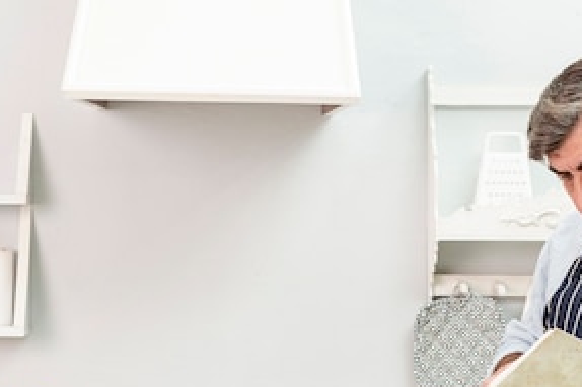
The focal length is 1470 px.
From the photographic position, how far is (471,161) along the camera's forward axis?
327 cm

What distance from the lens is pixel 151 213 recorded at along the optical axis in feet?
10.7

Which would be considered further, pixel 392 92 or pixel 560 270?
pixel 392 92

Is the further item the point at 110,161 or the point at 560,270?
the point at 110,161

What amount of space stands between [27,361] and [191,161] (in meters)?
0.57

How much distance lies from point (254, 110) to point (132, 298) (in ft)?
1.64

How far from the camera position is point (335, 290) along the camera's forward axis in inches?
129

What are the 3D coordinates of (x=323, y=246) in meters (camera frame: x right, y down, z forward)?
(0.07, 0.12, 3.28)

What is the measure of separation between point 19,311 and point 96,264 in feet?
0.67

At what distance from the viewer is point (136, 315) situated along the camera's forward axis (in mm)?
3264

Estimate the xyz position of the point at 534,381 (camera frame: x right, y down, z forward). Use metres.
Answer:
(0.33, 0.26, 1.99)

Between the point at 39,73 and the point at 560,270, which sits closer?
the point at 560,270

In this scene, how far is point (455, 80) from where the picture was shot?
331cm

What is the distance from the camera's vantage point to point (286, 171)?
329 cm

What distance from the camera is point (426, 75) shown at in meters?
3.30

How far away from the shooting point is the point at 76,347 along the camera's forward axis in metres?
3.26

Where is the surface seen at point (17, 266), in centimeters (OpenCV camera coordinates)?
(-60, 16, 323)

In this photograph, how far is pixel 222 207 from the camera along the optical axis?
328cm

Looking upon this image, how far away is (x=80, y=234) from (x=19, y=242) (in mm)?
134

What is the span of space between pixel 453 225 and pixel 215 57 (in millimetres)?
688

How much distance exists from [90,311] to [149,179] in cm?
32
